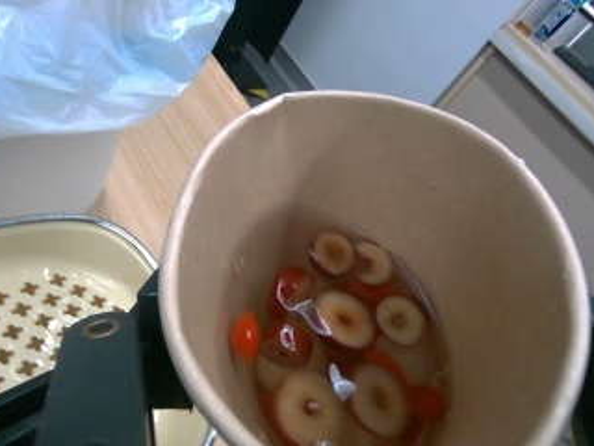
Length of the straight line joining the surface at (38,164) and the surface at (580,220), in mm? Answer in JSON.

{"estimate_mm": 1389}

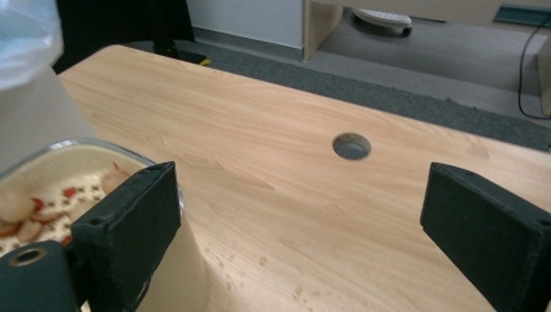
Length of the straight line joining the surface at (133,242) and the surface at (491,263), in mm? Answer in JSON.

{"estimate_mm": 87}

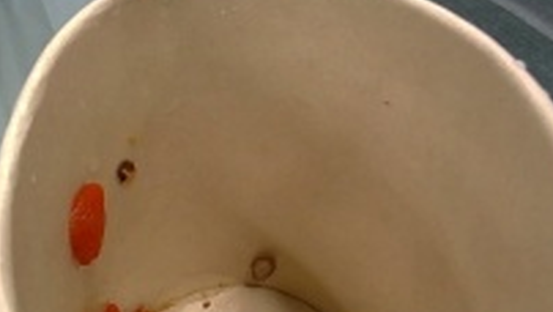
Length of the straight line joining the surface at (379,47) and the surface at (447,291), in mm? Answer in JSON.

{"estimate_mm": 43}

